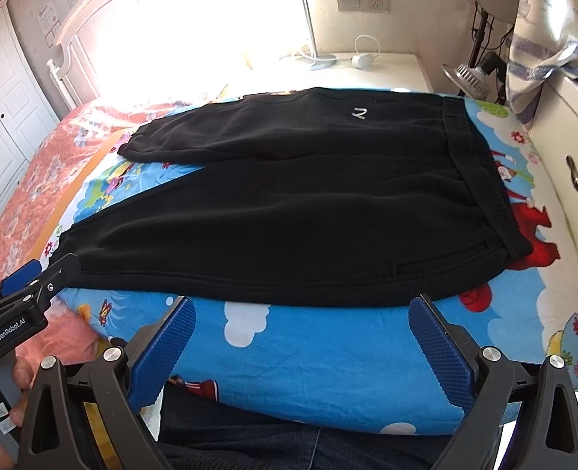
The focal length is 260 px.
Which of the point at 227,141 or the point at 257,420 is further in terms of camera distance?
the point at 227,141

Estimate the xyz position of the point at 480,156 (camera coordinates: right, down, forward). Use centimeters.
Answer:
(28.2, -11.4, 30.3)

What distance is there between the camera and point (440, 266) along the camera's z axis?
0.251 meters

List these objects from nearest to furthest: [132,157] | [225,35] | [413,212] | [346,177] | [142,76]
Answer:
1. [413,212]
2. [346,177]
3. [132,157]
4. [225,35]
5. [142,76]

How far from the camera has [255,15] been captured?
2.232ft

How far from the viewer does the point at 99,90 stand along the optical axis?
1.053 meters

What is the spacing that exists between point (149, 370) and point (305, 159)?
0.339 metres

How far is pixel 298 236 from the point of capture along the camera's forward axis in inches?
12.01

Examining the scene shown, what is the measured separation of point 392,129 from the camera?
1.151ft

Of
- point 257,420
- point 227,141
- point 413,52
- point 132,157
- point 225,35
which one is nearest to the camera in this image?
point 257,420

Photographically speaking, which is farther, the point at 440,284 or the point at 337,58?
the point at 337,58

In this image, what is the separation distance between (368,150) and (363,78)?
1.306 feet

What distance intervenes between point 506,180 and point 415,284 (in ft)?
0.812

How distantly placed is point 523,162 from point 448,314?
324mm

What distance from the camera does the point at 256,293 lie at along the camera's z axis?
28.8cm

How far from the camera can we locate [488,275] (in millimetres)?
232

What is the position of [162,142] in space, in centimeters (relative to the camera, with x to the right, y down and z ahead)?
(-29.3, -20.8, 53.1)

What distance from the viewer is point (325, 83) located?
61.4 centimetres

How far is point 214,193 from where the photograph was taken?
14.87 inches

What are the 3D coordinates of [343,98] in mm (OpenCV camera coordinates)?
(101, -257, 441)

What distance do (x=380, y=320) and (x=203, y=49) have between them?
1.084 meters

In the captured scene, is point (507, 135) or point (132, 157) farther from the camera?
point (132, 157)

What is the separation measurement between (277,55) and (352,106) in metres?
0.601
